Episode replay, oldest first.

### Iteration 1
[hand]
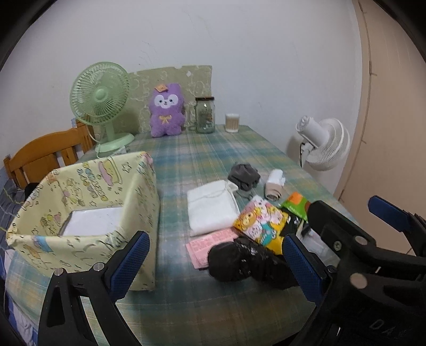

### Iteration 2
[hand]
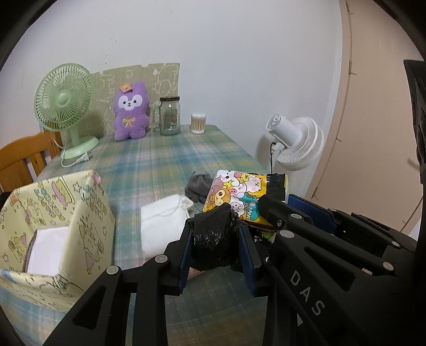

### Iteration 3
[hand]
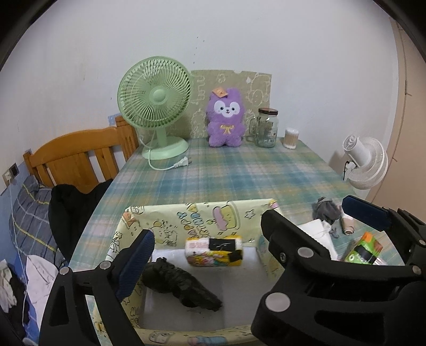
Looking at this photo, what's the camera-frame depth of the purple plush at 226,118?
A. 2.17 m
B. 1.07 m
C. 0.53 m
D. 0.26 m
C
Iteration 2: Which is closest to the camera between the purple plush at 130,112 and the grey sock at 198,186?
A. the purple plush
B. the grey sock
B
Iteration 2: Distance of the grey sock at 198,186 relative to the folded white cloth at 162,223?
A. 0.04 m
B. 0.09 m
B
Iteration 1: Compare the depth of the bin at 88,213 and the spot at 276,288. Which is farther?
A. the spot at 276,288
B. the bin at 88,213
B
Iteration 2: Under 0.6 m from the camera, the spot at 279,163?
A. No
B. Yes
A
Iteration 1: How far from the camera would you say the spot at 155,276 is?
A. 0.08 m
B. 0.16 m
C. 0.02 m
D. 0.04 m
B
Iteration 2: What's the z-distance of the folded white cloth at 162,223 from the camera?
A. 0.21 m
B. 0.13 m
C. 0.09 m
A
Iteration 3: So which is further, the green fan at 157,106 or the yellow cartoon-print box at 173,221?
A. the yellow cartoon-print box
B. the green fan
B
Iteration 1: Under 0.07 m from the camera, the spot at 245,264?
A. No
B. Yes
A
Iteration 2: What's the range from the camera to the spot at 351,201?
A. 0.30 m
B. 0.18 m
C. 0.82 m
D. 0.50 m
C
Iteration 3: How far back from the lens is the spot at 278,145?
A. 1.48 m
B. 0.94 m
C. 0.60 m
C
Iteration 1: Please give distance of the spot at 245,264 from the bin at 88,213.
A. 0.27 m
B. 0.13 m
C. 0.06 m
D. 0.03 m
A
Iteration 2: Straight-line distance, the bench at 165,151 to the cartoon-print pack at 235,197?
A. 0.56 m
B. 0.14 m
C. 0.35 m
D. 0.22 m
C
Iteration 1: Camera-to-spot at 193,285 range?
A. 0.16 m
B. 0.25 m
A
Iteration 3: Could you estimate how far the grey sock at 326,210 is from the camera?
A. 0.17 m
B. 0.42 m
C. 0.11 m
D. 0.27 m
D
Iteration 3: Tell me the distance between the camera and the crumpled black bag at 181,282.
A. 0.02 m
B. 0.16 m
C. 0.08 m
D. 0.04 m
B
